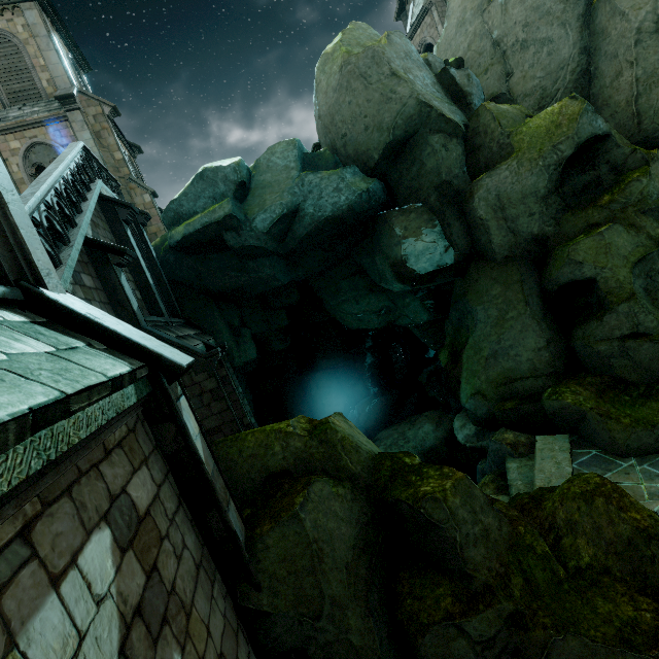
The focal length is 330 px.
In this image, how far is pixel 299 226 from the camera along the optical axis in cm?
1312

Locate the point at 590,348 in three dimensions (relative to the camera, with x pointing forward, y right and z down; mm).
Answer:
(9391, 7439, 543)

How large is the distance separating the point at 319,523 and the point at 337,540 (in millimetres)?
345

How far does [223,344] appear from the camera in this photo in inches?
464

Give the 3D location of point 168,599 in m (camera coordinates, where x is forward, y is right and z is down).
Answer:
(2.71, -1.33, 2.22)

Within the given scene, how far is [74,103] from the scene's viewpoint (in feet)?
54.0

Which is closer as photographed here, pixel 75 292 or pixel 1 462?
pixel 1 462

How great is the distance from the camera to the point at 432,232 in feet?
39.5

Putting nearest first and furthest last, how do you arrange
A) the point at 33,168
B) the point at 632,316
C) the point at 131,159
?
1. the point at 632,316
2. the point at 33,168
3. the point at 131,159

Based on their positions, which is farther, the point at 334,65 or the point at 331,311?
the point at 331,311

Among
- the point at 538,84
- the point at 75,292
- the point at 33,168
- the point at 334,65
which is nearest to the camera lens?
the point at 75,292

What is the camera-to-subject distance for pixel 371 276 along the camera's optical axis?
15.8m

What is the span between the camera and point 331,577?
14.1 feet

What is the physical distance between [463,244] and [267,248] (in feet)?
24.9

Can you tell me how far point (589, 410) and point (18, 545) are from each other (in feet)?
35.7

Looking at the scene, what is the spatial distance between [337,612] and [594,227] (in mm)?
11856

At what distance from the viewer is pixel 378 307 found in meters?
17.2

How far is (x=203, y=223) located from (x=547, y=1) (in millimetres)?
14396

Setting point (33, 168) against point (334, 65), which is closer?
point (334, 65)

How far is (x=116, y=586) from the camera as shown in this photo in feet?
7.16

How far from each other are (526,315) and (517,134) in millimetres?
5950

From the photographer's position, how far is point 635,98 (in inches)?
407

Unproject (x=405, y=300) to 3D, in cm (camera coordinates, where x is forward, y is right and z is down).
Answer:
(1572, 361, -140)
